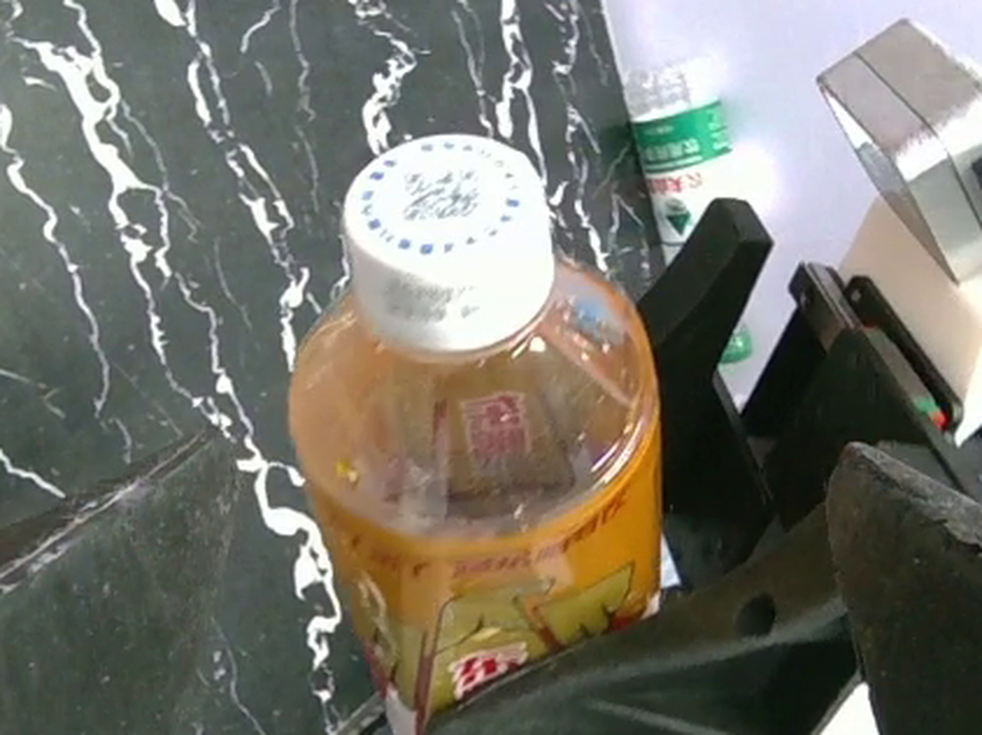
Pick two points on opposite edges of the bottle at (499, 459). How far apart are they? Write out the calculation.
Physical size ≈ 6.4 cm
Edge pixels: (301, 468), (659, 452)
Size in the image = √((659 − 301)² + (468 − 452)²) = 358 px
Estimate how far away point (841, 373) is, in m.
0.224
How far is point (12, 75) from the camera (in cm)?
37.2
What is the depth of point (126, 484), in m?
0.121
